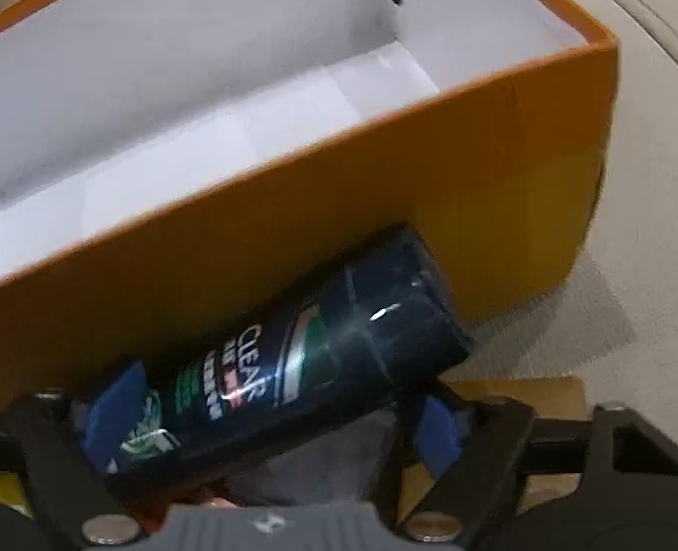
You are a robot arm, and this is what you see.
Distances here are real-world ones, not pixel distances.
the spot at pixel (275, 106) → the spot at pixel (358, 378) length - 229 mm.
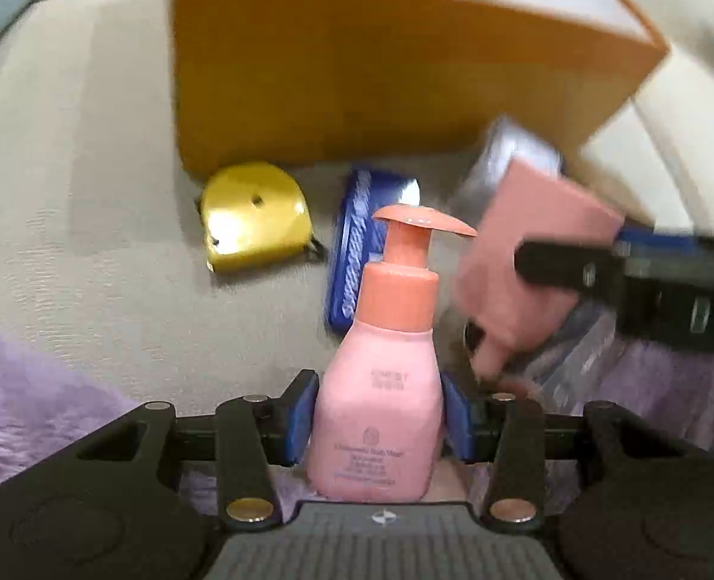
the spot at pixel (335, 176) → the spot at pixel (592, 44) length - 156 mm.
